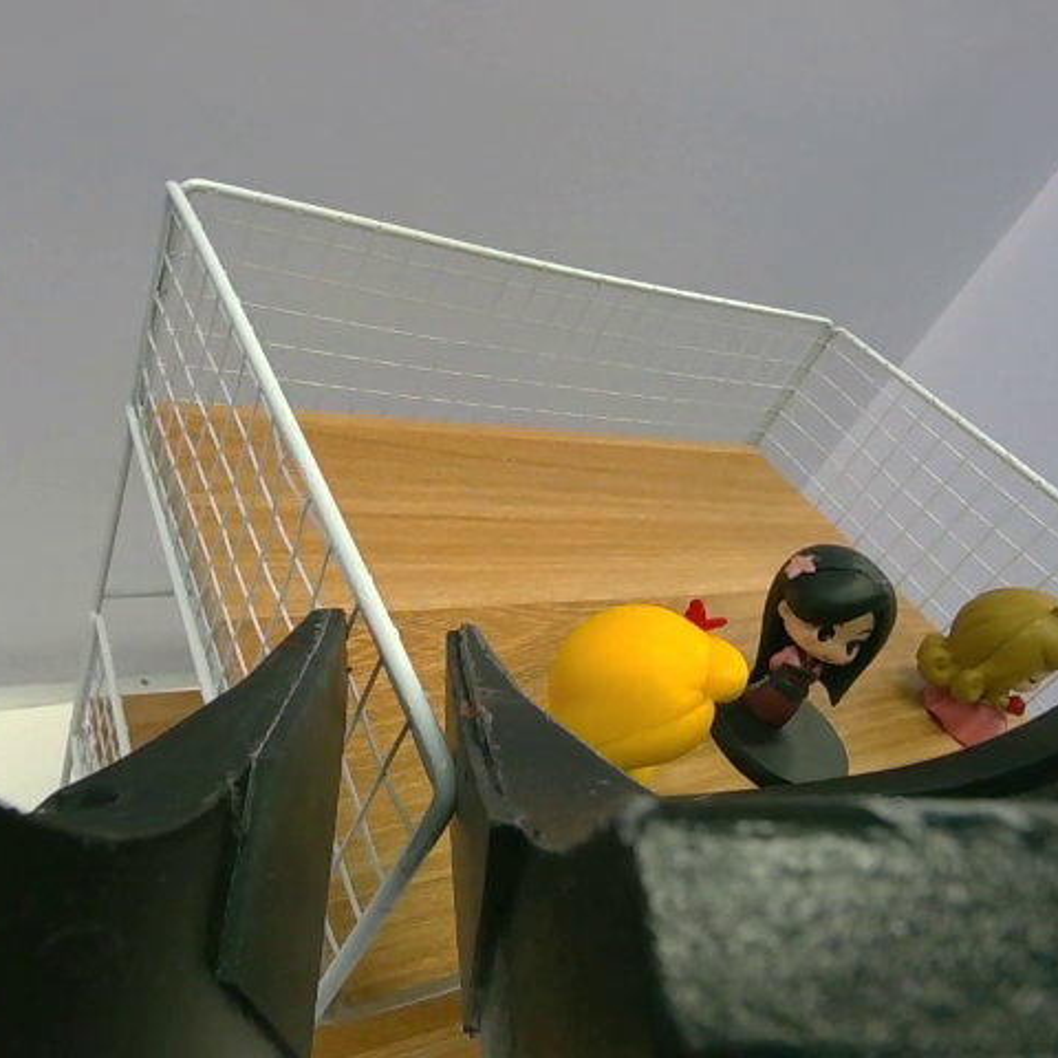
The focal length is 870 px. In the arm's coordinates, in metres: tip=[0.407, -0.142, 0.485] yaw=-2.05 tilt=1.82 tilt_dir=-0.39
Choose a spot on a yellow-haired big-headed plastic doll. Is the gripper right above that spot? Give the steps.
Yellow-haired big-headed plastic doll: pixel (1015, 638)
Going straight down, the gripper lands at: (309, 816)
Offset right in the picture ~ 0.209 m
Offset up in the picture ~ 0.094 m
Picture right, in the arm's axes = (cos(yaw), sin(yaw)) = (cos(-2.05), sin(-2.05)) = (-0.461, -0.887)
Picture up, in the arm's axes = (-sin(yaw), cos(yaw)) = (0.887, -0.461)
Move = offset right * picture right + offset up * picture up = 0.209 * (-0.461, -0.887) + 0.094 * (0.887, -0.461) = (-0.013, -0.229) m
New position = tip + move = (0.407, -0.142) + (-0.013, -0.229) = (0.394, -0.371) m
Length of the move = sqrt((-0.013)**2 + (-0.229)**2) = 0.229 m
Lined up (within 0.02 m)? 0.229 >= 0.02, so no
